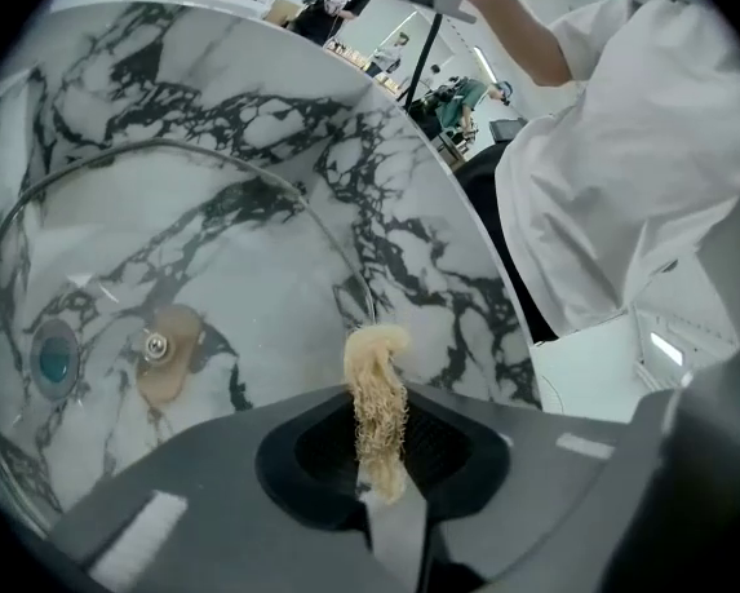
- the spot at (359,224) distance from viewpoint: 173 millimetres.
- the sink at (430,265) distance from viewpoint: 128 millimetres.
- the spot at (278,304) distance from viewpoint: 176 millimetres.
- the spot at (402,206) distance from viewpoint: 138 millimetres.
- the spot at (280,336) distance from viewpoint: 168 millimetres.
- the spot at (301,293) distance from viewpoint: 194 millimetres.
